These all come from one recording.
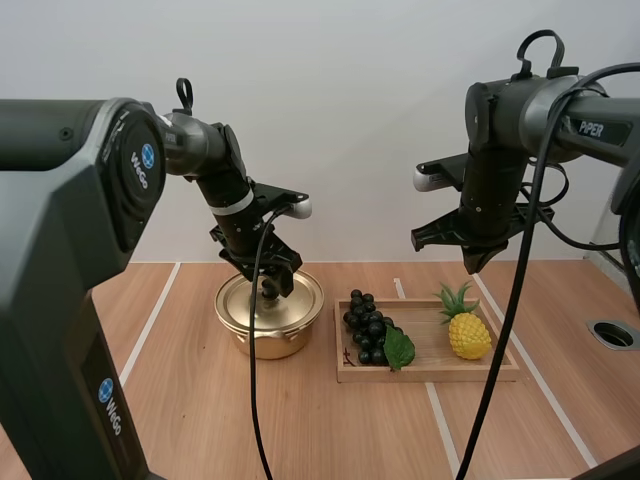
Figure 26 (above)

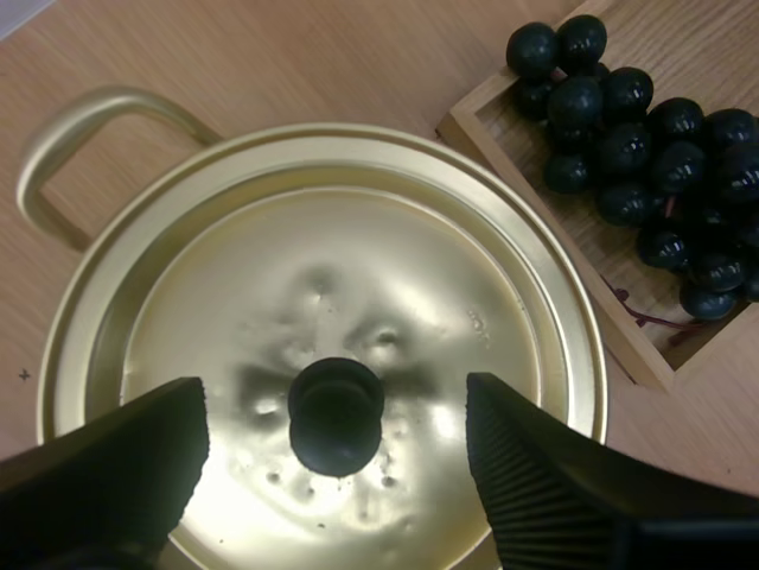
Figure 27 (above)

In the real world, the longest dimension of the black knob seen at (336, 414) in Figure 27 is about 33 millimetres.
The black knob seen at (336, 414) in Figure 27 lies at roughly 113 millimetres from the camera.
